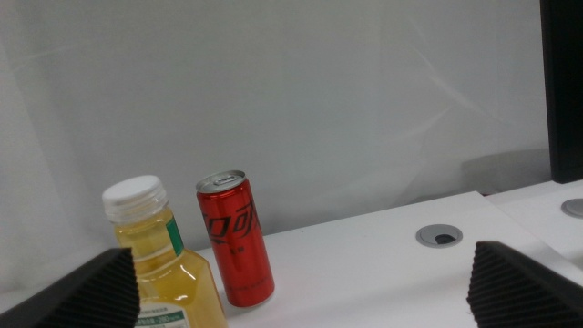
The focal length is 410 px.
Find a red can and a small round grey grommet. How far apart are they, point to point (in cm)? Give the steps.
Red can: at (223, 195), depth ≈ 41.4 cm
Small round grey grommet: at (438, 236), depth ≈ 53.2 cm
Offset across the image ≈ 26.7 cm
Depth offset = 53.2 - 41.4 = 11.8 cm
Distance = sqrt(offset across the image^2 + depth offset^2) = sqrt(26.7^2 + 11.8^2) = 29.2 cm
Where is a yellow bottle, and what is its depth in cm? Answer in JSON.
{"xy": [178, 296], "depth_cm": 28.7}
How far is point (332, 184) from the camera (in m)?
0.642
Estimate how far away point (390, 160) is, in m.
0.649
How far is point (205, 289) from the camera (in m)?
0.310
